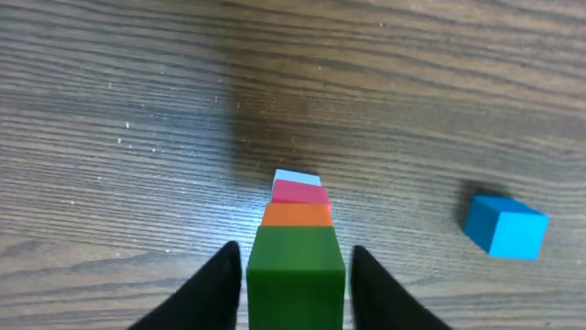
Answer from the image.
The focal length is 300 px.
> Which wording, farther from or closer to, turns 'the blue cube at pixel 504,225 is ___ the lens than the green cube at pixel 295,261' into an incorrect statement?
closer to
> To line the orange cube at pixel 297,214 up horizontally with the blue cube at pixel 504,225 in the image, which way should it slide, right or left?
right
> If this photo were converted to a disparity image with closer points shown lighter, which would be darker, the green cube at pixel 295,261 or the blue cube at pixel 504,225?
the blue cube
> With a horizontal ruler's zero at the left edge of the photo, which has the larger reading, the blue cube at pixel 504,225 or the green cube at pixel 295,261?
the blue cube
